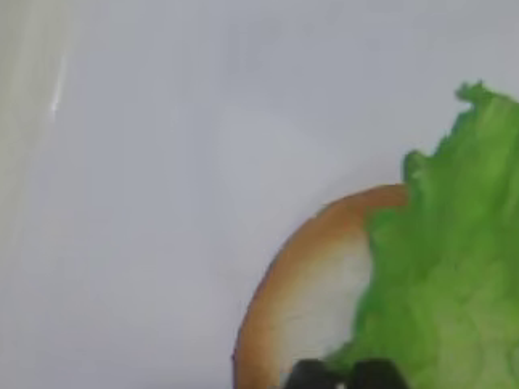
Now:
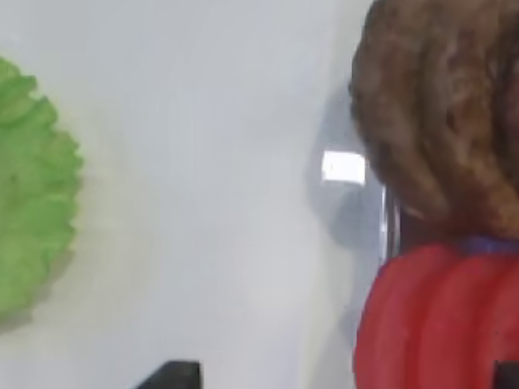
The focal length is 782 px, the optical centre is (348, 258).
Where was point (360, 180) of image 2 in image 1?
out of view
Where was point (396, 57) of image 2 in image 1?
out of view
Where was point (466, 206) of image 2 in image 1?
out of view
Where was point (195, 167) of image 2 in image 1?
out of view
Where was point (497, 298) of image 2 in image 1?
out of view
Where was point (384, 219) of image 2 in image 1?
out of view
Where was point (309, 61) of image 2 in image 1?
out of view
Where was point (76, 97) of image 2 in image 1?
out of view
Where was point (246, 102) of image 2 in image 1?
out of view
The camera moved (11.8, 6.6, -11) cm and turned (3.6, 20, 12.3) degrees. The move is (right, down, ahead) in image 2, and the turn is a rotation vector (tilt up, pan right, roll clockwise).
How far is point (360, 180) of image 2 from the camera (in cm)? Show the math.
Match in image 1: out of view, so can't triangulate
Depth by eye ≈ 30.7 cm
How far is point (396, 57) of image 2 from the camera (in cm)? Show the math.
Match in image 1: out of view, so can't triangulate
Depth by eye ≈ 24.0 cm
